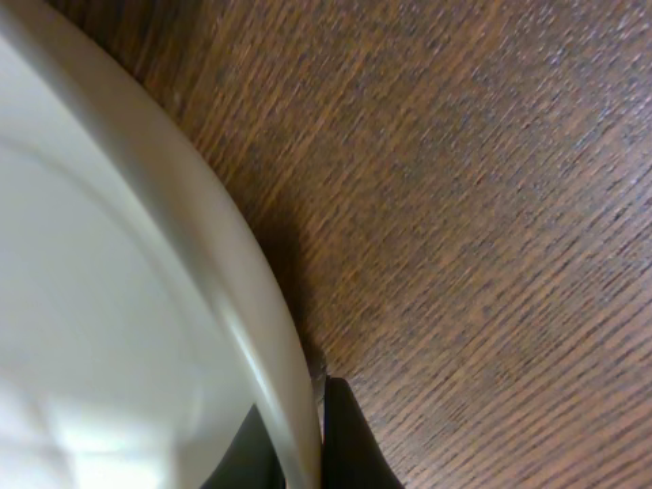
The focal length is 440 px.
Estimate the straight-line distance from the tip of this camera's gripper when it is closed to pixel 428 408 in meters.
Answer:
0.030

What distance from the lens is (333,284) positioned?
92 mm

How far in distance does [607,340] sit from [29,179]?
12.3 centimetres

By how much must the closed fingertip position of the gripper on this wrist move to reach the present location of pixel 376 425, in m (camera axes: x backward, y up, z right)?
(-0.008, -0.007, 0.019)

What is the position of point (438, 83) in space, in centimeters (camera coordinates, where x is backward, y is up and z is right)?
(-7.5, 2.7, 1.9)

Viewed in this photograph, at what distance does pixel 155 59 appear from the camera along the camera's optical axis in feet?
0.269

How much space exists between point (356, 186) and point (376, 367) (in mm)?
40

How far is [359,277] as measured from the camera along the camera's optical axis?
0.090 m

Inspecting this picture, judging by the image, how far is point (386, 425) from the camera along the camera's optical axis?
10.2cm

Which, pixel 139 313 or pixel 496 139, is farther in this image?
pixel 139 313

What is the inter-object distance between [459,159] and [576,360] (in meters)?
0.046

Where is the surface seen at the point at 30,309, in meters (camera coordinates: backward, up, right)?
(-0.109, -0.017, -0.077)

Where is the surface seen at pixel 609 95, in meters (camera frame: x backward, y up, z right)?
(-0.072, 0.023, 0.044)

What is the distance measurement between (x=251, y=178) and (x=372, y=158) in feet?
0.079

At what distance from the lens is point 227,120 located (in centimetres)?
8.4

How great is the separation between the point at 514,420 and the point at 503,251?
0.039 metres

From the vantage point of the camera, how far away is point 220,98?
8.2 cm

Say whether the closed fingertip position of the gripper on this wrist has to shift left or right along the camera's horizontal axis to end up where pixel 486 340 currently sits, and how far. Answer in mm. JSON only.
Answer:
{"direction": "right", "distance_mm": 39}

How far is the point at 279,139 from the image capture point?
3.28 inches

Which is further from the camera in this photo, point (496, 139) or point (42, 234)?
point (42, 234)

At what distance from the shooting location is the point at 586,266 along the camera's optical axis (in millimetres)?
82

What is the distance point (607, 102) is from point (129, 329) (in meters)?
0.105

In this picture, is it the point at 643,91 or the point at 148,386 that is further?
the point at 148,386

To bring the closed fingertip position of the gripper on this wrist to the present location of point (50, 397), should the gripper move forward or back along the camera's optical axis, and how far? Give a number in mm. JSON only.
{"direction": "forward", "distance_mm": 25}

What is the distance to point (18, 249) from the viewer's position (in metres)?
0.102
